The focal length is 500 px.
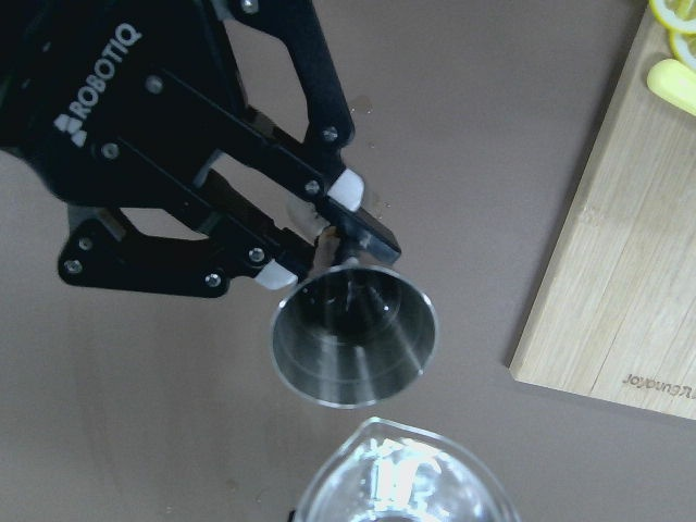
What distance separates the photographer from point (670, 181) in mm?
350

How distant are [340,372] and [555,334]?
28.6cm

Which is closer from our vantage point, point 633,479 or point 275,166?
point 275,166

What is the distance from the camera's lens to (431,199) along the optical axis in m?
0.376

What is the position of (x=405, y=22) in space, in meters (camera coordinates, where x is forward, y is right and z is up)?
(0.338, 0.037, 0.160)

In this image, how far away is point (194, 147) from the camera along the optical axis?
161 millimetres

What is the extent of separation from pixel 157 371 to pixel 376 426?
0.196 m

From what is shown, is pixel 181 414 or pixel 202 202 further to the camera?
pixel 181 414

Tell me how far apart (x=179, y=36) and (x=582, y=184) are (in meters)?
0.305

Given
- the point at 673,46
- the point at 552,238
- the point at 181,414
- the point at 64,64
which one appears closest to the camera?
the point at 64,64

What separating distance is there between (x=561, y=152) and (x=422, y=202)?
0.105 m

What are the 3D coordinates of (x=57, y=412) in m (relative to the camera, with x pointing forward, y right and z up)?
(0.446, -0.260, -0.136)

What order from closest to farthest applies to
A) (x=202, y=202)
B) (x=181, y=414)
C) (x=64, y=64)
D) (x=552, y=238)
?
1. (x=64, y=64)
2. (x=202, y=202)
3. (x=552, y=238)
4. (x=181, y=414)

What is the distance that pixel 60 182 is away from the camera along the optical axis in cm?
16.5

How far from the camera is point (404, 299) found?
15.6cm

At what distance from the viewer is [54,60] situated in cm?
14.1

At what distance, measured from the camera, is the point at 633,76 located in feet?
1.082

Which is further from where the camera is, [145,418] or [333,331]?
[145,418]

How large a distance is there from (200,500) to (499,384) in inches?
11.76

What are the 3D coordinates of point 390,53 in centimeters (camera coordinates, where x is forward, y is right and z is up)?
(34.5, 2.9, 14.1)

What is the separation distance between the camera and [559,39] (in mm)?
339

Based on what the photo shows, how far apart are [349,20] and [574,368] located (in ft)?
1.024

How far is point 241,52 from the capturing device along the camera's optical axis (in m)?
0.347
